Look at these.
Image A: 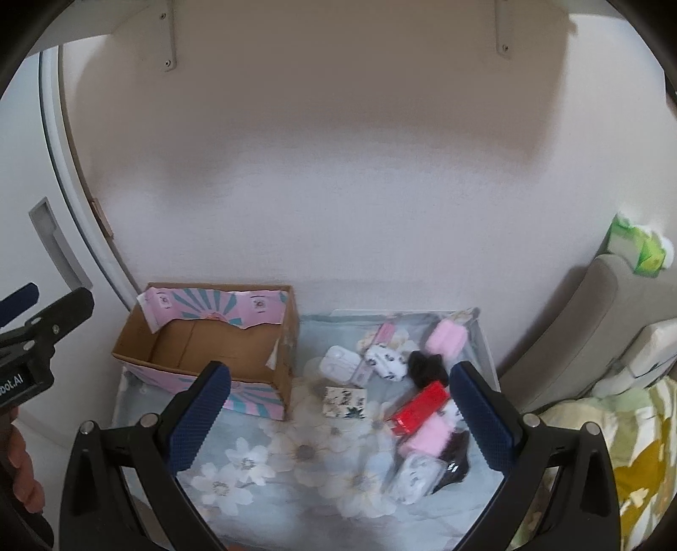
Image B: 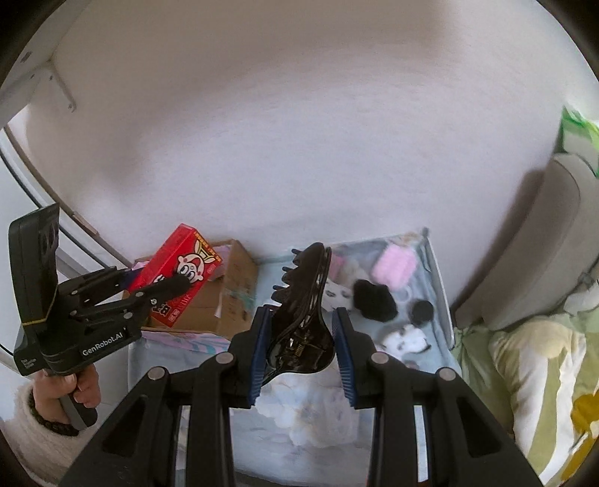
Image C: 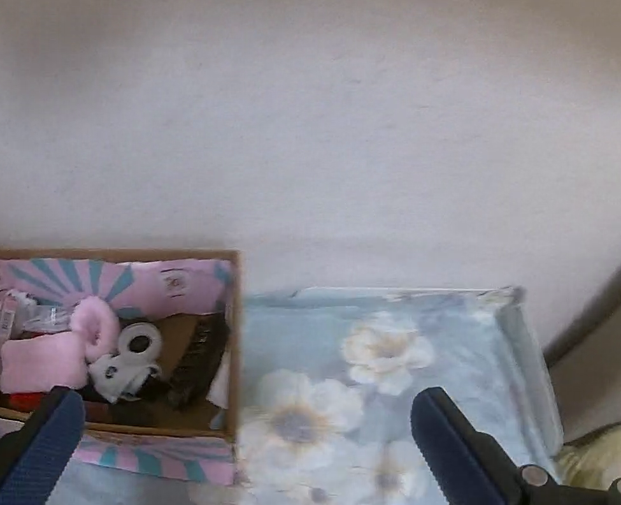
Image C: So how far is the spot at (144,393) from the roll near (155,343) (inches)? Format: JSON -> {"answer_in": 1.9}
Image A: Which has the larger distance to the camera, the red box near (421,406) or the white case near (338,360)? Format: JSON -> {"answer": "white case"}
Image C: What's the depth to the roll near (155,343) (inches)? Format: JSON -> {"answer_in": 13.0}
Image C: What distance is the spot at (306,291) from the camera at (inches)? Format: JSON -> {"answer_in": 16.3}
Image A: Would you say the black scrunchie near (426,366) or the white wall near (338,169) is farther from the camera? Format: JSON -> {"answer": "black scrunchie"}
